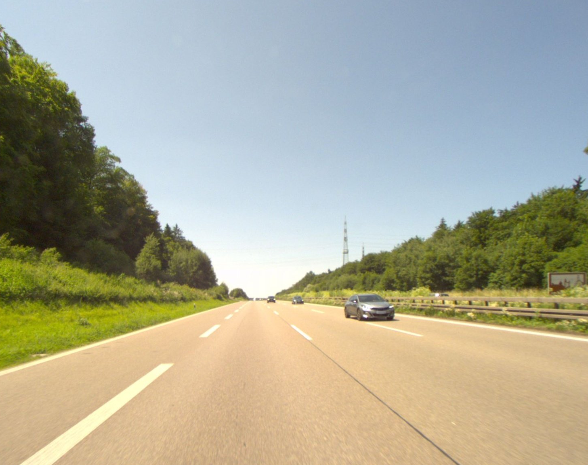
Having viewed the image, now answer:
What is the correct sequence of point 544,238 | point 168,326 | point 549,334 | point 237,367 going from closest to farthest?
point 237,367
point 549,334
point 168,326
point 544,238

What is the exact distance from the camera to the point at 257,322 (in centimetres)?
2189

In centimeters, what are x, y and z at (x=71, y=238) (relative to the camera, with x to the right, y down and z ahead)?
(-2705, 60, 4153)

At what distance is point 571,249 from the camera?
2180 inches

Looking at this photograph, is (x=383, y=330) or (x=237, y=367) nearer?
(x=237, y=367)

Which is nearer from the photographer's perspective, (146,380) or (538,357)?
(146,380)

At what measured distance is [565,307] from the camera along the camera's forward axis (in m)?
14.8

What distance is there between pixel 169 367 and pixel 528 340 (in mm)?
11006

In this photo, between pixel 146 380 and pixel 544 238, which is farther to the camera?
pixel 544 238

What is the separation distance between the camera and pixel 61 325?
16.4 meters

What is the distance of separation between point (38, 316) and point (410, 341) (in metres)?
16.7

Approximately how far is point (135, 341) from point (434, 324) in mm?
13661

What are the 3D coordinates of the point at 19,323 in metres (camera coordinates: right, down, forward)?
(-12.03, 3.83, 14.08)

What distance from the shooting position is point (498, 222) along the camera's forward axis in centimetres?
8874

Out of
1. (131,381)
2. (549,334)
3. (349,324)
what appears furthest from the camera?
(349,324)

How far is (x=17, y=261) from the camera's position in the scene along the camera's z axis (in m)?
22.8

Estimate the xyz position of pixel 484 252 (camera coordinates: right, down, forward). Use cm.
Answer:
(3310, 444, 7189)

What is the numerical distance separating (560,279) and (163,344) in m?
43.8

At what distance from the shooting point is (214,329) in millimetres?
17833

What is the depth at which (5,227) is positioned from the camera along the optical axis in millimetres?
33953

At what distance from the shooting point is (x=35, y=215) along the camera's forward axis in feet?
123

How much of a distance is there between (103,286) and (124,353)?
19137 mm

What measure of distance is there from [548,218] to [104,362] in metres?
66.9
